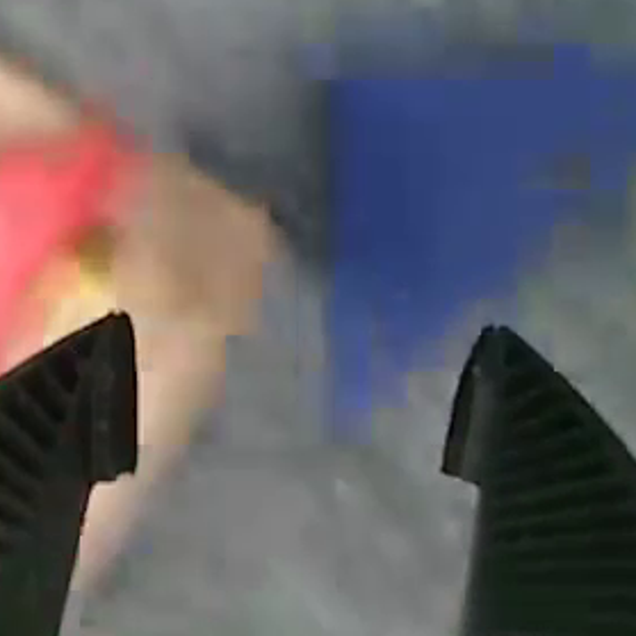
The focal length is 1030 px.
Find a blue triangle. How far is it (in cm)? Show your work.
Position in the image: (459, 160)
Endpoints: (363, 78), (532, 260)
Span in the image = √((532 - 363)² + (260 - 78)²) = 248 px
Real span ≈ 3.5 cm
Depth = focal length · real span / span in the image = 1030 · 3.5 / 248 = 14.5 cm
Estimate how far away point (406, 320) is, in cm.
14.4
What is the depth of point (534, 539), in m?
0.094
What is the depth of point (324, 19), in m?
0.134
